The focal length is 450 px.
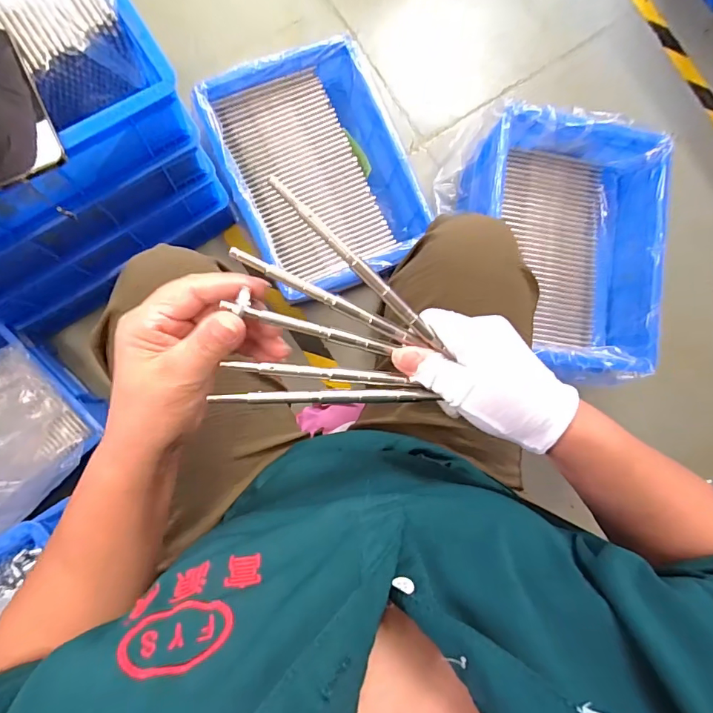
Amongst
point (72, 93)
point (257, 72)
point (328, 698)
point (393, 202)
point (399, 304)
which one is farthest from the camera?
point (393, 202)

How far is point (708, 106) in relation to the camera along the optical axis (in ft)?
3.243

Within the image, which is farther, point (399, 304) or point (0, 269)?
point (0, 269)

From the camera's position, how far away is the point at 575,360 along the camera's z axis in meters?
0.727

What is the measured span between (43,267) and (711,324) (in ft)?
4.390

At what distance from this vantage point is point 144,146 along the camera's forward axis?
1.768ft

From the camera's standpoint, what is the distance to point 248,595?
0.711 feet

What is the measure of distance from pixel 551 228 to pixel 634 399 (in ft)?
1.711

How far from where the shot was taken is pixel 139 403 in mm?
266

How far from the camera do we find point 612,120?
2.392ft

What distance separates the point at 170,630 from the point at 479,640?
13.6cm

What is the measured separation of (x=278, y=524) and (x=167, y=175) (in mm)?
528

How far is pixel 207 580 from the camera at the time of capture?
0.225 metres

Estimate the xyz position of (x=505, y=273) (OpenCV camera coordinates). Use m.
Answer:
(0.143, -0.080, 0.435)

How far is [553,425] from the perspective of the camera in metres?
0.285

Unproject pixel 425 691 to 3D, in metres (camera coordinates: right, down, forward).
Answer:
(0.027, 0.131, 0.178)

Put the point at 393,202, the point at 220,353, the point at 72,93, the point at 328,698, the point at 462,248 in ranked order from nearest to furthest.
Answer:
the point at 328,698
the point at 220,353
the point at 462,248
the point at 72,93
the point at 393,202

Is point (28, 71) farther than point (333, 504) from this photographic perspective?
Yes

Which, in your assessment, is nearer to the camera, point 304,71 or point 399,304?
point 399,304

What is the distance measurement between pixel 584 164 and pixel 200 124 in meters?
0.671

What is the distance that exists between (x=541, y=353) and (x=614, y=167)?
399mm

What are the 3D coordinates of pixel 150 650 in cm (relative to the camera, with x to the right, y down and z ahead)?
(-9.0, 12.9, 20.0)

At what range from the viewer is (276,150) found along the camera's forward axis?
2.707ft
